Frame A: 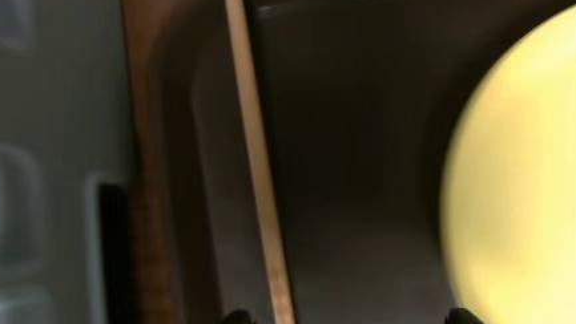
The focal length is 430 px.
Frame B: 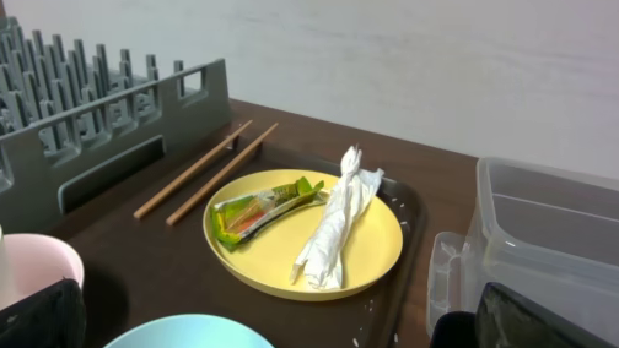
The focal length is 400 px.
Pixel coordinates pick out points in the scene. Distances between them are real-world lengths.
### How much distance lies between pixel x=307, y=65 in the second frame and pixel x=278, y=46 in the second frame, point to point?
5.5 centimetres.

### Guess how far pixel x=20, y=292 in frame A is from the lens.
13.7 centimetres.

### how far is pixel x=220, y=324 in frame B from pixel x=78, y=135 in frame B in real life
25.3 centimetres.

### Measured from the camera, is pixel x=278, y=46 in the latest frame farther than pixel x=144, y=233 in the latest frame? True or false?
True.

